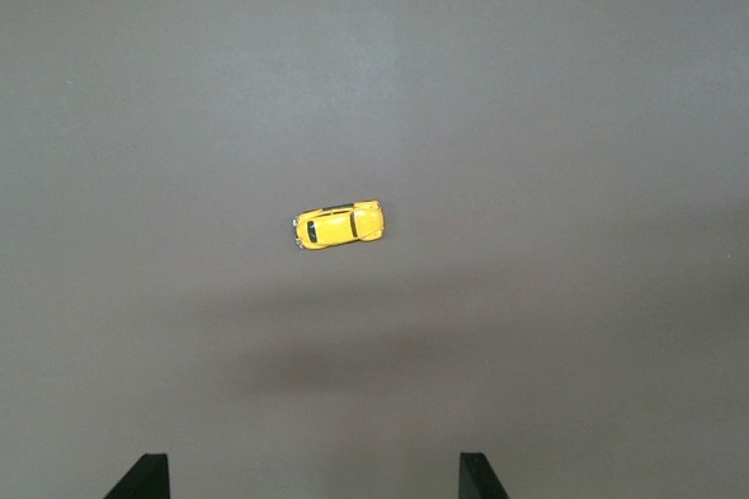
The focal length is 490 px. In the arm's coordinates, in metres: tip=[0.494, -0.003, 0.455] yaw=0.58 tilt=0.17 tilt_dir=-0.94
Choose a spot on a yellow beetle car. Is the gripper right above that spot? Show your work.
Yellow beetle car: at (335, 225)
Spot straight below the gripper: (334, 235)
Error right in the image ≈ 0.002 m
Error up in the image ≈ 0.013 m
Image right, in the arm's axes = (cos(yaw), sin(yaw)) = (cos(0.58), sin(0.58)) = (0.836, 0.548)
Image up, in the arm's axes = (-sin(yaw), cos(yaw)) = (-0.548, 0.836)
Move = error right * image right + error up * image up = 0.002 * (0.836, 0.548) + 0.013 * (-0.548, 0.836) = (-0.005, 0.012) m
New position = tip + move = (0.494, -0.003) + (-0.005, 0.012) = (0.489, 0.009) m
Length of the move = sqrt((-0.005)^2 + 0.012^2) = 0.013 m
Lined up (within 0.02 m)? 0.013 < 0.02, so yes
